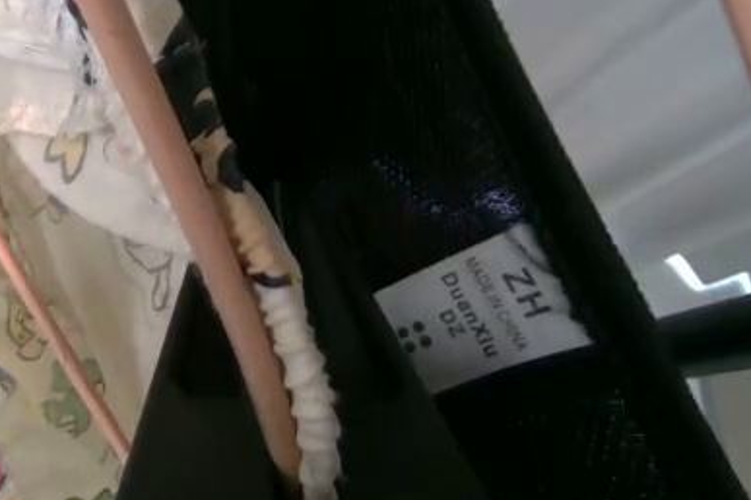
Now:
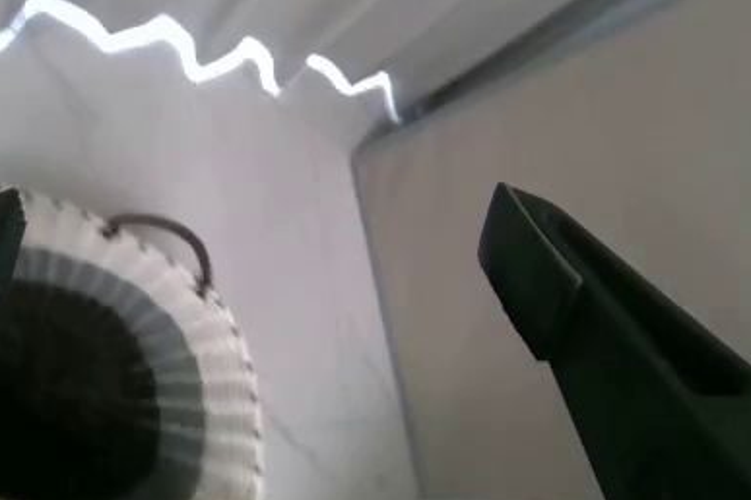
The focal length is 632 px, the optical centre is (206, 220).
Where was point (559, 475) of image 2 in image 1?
out of view
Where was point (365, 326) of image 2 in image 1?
out of view
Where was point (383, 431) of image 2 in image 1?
out of view
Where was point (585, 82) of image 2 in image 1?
out of view
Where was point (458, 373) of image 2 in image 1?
out of view
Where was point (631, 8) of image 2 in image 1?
out of view
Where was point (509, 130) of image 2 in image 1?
out of view
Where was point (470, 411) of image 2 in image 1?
out of view
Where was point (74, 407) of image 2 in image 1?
out of view
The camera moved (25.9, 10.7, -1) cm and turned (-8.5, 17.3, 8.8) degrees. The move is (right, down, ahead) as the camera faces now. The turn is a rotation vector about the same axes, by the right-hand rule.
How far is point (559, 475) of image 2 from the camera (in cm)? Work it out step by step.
In image 1: out of view, so can't triangulate
Depth ≈ 109.7 cm
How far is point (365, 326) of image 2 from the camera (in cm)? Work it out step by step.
In image 1: out of view, so can't triangulate
Depth ≈ 140.8 cm
